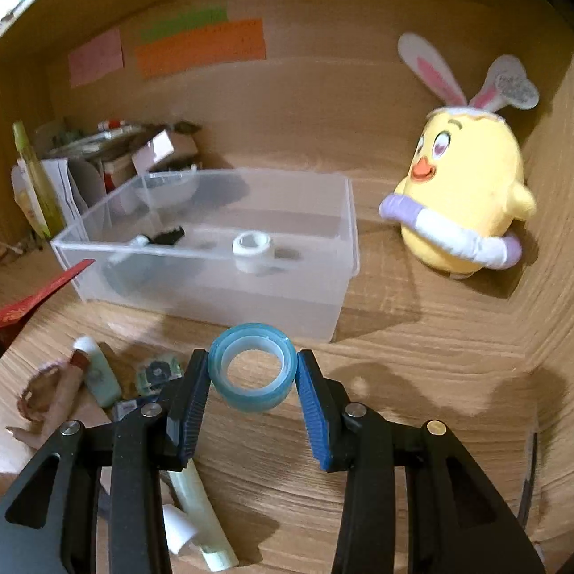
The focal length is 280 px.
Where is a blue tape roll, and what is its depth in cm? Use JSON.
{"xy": [239, 339], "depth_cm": 12.6}
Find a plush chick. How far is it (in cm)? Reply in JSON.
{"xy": [467, 164], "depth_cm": 15.9}
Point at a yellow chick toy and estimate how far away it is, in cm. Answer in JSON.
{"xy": [462, 192], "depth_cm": 16.8}
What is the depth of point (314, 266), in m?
0.15
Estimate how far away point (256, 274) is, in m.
0.17
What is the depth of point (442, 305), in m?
0.21
